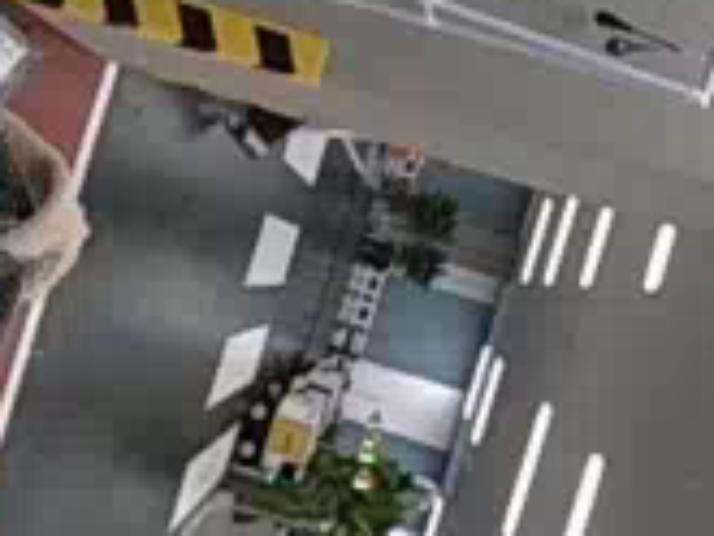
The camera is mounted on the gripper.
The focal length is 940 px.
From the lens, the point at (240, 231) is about 591.6 cm away.
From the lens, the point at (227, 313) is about 631.5 cm away.
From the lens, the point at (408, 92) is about 205.2 cm away.
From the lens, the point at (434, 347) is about 1503.3 cm away.
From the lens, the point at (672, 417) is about 509.6 cm away.
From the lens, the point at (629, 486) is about 548.5 cm away.
